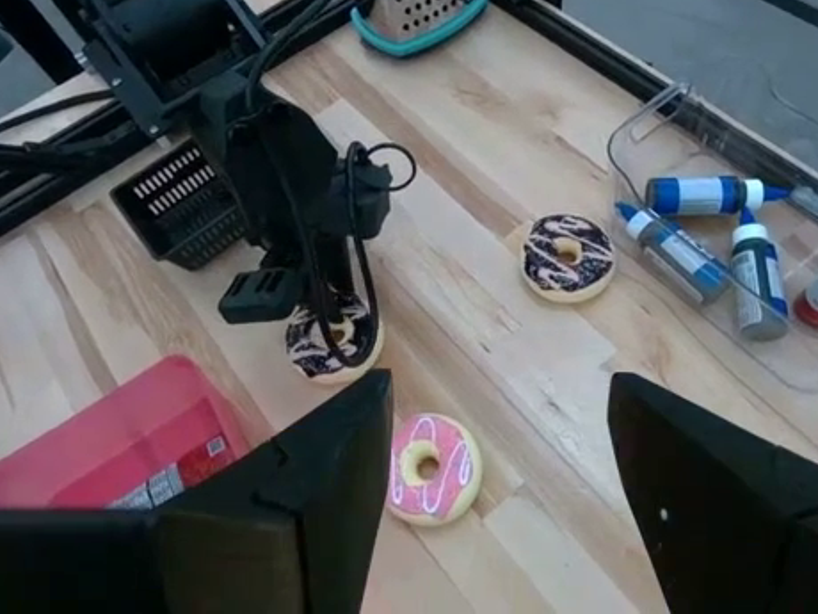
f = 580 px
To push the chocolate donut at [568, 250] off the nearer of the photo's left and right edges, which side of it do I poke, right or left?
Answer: left
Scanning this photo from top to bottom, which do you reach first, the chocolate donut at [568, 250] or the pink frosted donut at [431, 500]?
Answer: the chocolate donut
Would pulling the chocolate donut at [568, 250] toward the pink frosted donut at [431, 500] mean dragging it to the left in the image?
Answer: yes
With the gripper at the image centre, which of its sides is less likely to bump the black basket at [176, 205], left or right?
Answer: right
